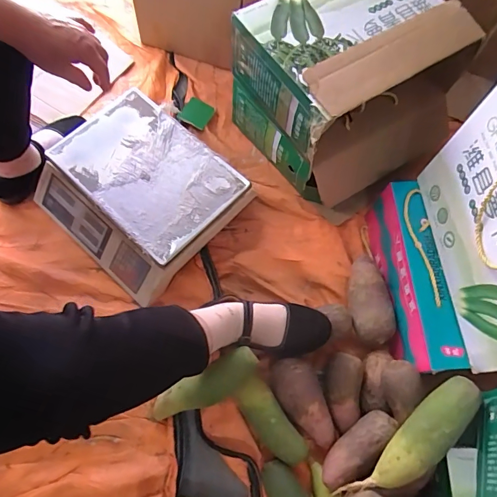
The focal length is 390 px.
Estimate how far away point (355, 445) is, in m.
0.582
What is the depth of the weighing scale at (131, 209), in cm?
77.2
